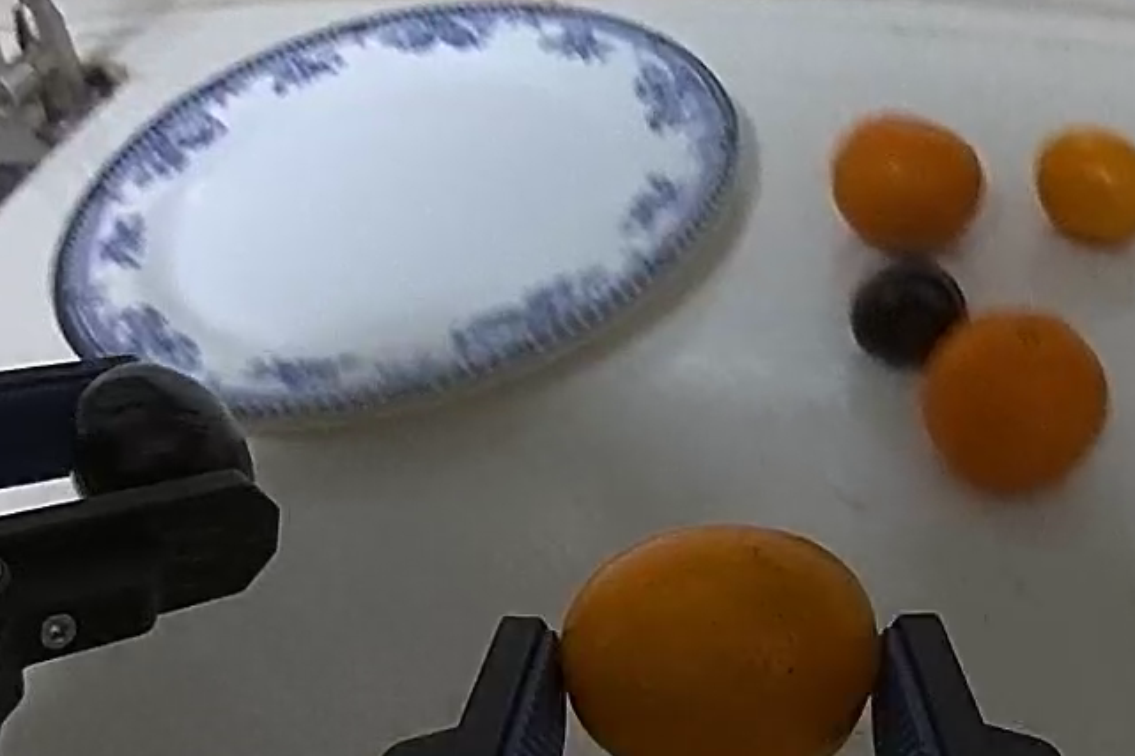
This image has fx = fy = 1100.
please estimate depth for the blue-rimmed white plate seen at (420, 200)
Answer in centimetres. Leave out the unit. 31.6
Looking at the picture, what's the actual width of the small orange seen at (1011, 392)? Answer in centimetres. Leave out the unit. 3.8
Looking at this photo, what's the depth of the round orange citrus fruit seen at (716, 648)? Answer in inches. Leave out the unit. 4.1
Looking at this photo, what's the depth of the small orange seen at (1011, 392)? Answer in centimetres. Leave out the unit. 21.0
